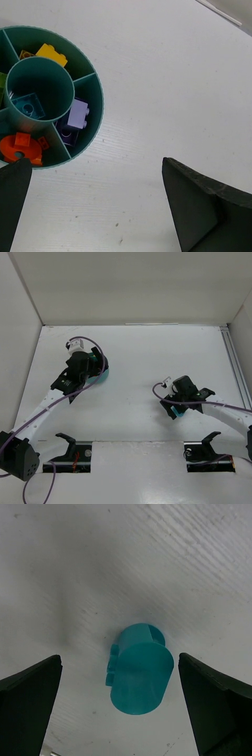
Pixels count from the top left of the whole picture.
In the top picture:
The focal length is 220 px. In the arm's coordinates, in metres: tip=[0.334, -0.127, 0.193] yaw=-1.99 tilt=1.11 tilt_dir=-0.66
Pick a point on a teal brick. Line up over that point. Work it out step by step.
Teal brick: at (28, 105)
Spot straight below the gripper: (60, 167)
Error right in the image: about -0.030 m
Error up in the image: about 0.074 m
Image right, in the arm's axes = (cos(yaw), sin(yaw)) = (cos(-1.99), sin(-1.99)) = (-0.407, -0.913)
Image up, in the arm's axes = (-sin(yaw), cos(yaw)) = (0.913, -0.407)
Move = error right * image right + error up * image up = -0.030 * (-0.407, -0.913) + 0.074 * (0.913, -0.407) = (0.080, -0.003) m
Target = tip + move = (0.334, -0.127) + (0.080, -0.003) = (0.414, -0.130) m
Length of the move = sqrt(0.080^2 + (-0.003)^2) = 0.080 m
Lined up already (within 0.02 m)? 0.080 >= 0.02, so no
